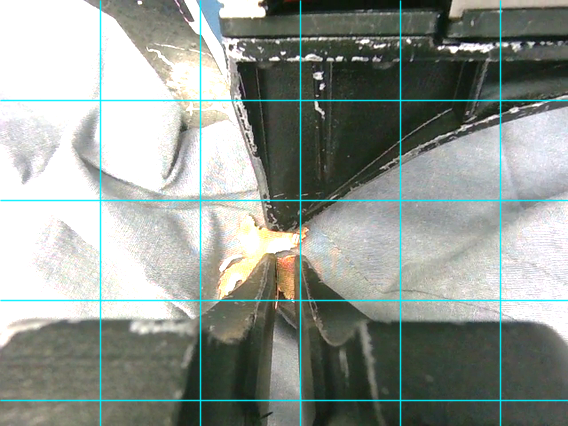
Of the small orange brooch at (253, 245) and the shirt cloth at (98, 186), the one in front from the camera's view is the shirt cloth.
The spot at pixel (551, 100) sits 78 mm from the camera.
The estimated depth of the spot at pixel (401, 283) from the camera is 160 mm.
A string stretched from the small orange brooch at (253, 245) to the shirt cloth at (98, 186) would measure 65 mm.
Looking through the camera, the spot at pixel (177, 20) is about 147 mm away.
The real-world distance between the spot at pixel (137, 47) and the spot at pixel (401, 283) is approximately 155 mm.
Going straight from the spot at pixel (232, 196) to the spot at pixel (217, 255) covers 26 mm.
